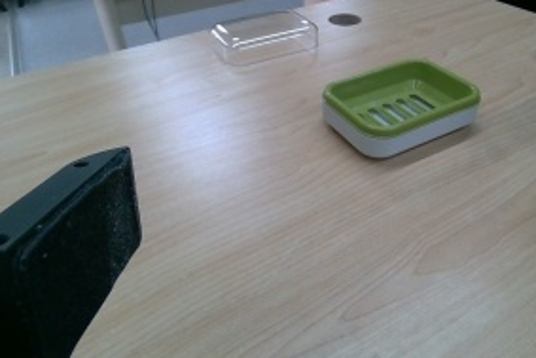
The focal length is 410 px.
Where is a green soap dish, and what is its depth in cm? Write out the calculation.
Location: (404, 103)
Opposite edges: (333, 127), (474, 85)
Size in the image = sqrt((474 - 333)^2 + (127 - 85)^2) = 147 px
True size: about 13.4 cm
Depth = focal length * true size / size in the image = 410 * 13.4 / 147 = 37.4 cm
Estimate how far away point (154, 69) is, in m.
0.517
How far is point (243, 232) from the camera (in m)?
0.299
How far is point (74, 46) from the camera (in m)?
2.287
